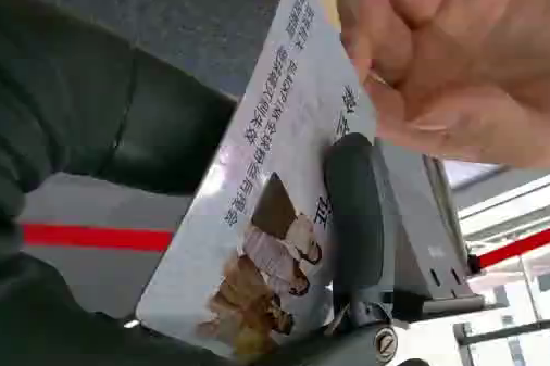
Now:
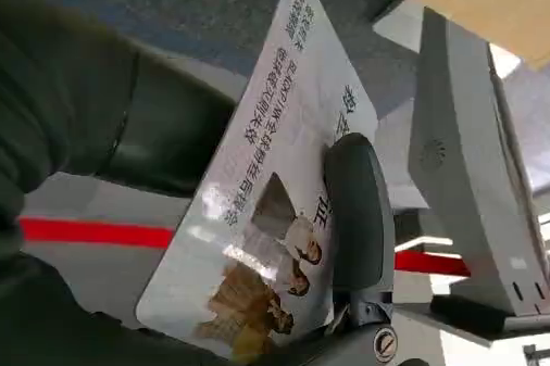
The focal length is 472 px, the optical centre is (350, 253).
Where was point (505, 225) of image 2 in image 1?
[424, 217]
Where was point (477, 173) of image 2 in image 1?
[396, 169]
